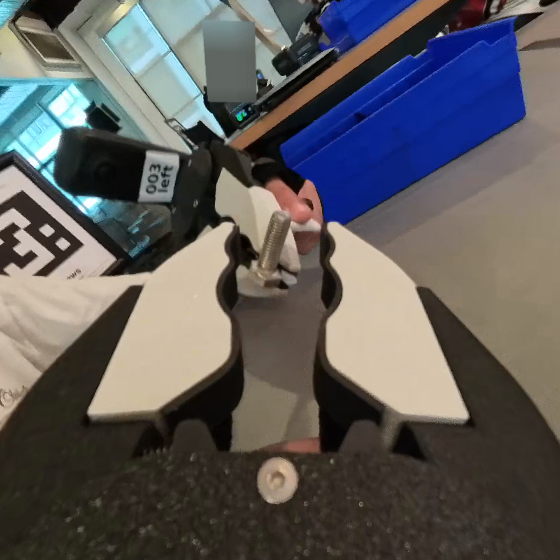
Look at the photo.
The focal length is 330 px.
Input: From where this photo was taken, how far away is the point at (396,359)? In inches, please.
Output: Approximately 2.9 in.
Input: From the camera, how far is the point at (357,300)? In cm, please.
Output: Approximately 8.9 cm.
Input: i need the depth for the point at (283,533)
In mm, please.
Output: Approximately 47 mm.
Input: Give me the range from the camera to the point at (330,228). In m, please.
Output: Approximately 0.119 m.
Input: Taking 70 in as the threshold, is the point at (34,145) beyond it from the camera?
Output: Yes.
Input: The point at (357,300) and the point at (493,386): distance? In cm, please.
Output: Approximately 3.4 cm.
